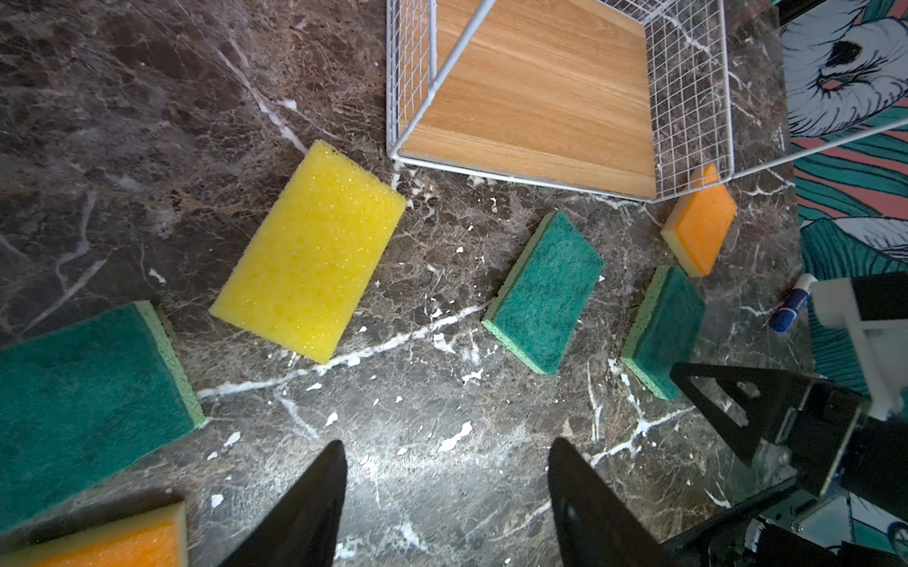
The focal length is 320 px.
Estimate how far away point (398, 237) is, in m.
0.24
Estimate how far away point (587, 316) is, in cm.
31.3
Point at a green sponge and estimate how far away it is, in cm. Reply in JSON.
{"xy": [537, 305], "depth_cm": 26.2}
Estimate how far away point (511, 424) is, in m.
0.27
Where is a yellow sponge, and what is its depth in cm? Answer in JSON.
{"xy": [298, 282], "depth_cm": 18.9}
